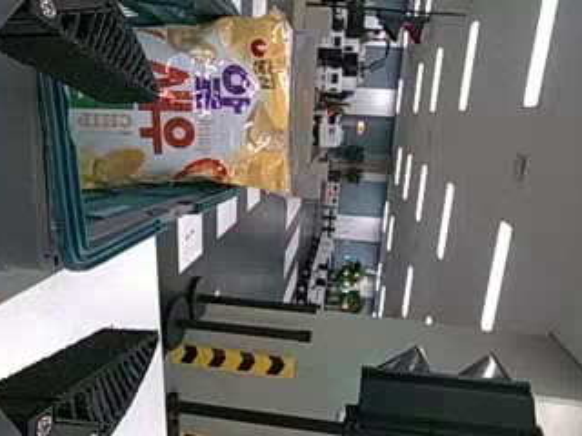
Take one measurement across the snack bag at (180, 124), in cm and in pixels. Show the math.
Actual size ≈ 14.6 cm
Edges: (180, 26), (180, 180)
Size in pixels = 180 − 26 = 154 px
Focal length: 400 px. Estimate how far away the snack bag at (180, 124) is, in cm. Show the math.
Depth = focal length × actual size / size in pixels = 400 × 14.6 / 154 = 37.9 cm
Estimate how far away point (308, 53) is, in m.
6.993
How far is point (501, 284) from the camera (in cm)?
403.0
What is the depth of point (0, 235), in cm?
18.8
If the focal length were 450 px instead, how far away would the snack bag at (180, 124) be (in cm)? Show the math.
Depth = focal length × actual size / size in pixels = 450 × 14.6 / 154 = 42.7 cm
